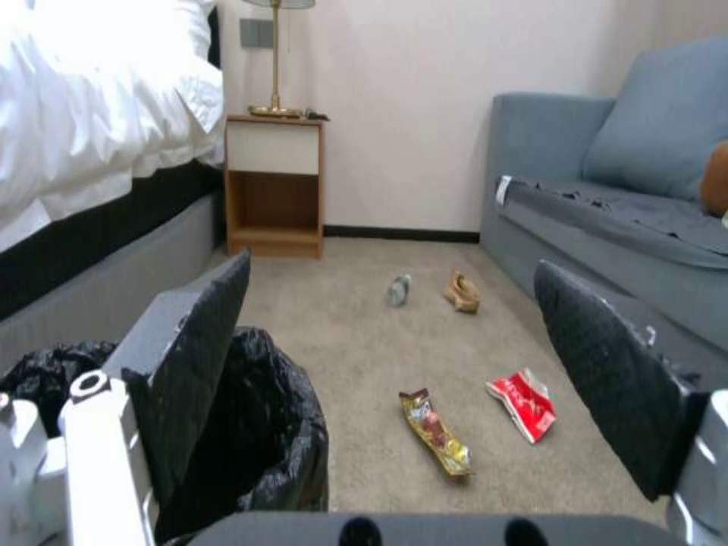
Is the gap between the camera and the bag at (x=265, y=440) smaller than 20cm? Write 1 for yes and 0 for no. 0
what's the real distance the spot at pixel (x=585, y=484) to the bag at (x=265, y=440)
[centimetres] 59.8
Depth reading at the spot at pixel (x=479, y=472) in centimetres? 68.0
